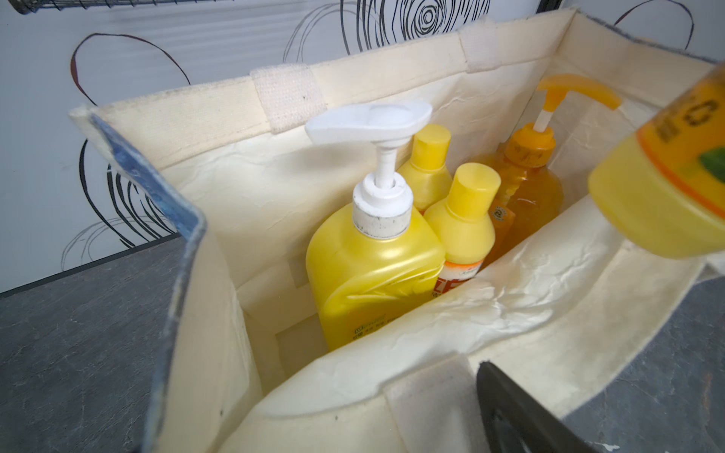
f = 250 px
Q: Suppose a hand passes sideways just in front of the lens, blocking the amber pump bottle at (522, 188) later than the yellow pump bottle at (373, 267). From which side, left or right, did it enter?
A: left
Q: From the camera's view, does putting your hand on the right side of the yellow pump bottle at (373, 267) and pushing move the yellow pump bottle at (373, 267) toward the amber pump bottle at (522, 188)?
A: no
